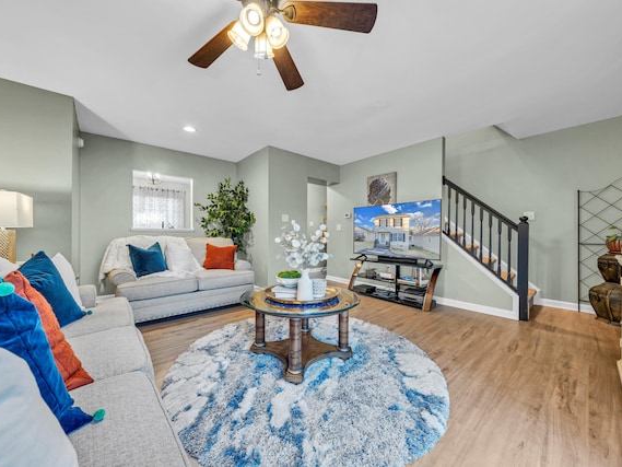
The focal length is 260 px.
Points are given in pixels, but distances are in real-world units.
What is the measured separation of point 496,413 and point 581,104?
3316mm

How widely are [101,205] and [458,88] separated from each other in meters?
4.58

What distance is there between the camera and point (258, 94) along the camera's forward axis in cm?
255

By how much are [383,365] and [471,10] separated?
2432 mm

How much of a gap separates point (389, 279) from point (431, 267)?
72cm

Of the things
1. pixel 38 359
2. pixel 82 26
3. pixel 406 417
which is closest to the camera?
pixel 38 359

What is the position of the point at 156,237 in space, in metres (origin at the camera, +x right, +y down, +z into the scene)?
(-2.22, 0.07, 3.58)

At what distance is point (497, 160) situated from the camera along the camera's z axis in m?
4.08

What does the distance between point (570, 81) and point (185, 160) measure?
483 cm

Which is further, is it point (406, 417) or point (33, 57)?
point (33, 57)

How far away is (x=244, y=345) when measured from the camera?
7.16 ft

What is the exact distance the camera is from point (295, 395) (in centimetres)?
155

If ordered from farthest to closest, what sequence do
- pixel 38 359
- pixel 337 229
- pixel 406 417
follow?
pixel 337 229
pixel 406 417
pixel 38 359

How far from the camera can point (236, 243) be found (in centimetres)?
448

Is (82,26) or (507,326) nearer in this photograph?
(82,26)

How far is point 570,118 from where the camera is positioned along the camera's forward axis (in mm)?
3244

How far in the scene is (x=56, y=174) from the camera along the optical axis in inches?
98.1

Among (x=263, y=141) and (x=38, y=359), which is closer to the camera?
(x=38, y=359)

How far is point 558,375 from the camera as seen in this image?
1.91 m

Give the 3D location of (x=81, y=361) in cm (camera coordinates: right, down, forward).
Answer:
(-105, 58, 112)

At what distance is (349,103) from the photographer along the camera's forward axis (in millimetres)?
2781

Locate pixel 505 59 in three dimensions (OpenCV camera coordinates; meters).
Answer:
(1.54, -1.38, 2.11)

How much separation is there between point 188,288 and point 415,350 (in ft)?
8.08
